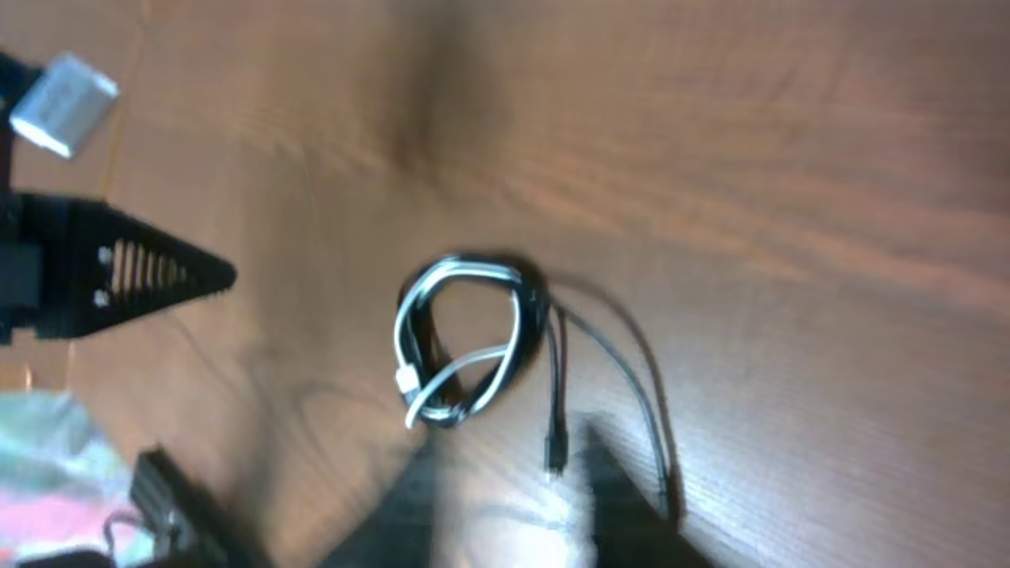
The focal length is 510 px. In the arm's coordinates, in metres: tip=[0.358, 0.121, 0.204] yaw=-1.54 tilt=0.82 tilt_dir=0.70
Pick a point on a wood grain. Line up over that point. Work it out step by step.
Wood grain: at (731, 155)
Going straight down, the gripper lands at: (723, 409)
Offset right in the picture ≈ 0.015 m
Offset up in the picture ≈ 0.136 m
Picture right, in the arm's axes = (cos(yaw), sin(yaw)) = (cos(-1.54), sin(-1.54)) = (0.031, -1.000)
Picture up, in the arm's axes = (-sin(yaw), cos(yaw)) = (1.000, 0.031)
Move = offset right × picture right + offset up × picture up = 0.015 × (0.031, -1.000) + 0.136 × (1.000, 0.031) = (0.136, -0.011) m
Goal = tip + move = (0.358, 0.121) + (0.136, -0.011) = (0.494, 0.110) m
Distance to move = √(0.136² + (-0.011)²) = 0.136 m
Lined up before moving (within 0.02 m)? 0.136 ≥ 0.02, so no
